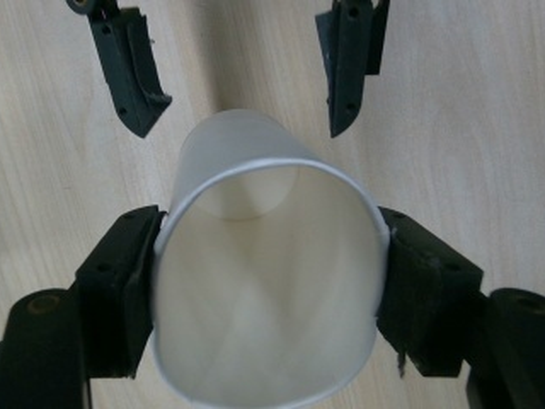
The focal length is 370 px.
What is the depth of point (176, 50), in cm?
19.8
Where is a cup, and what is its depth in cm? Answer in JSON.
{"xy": [268, 275], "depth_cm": 13.6}
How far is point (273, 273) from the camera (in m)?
0.14
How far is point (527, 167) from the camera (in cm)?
19.0
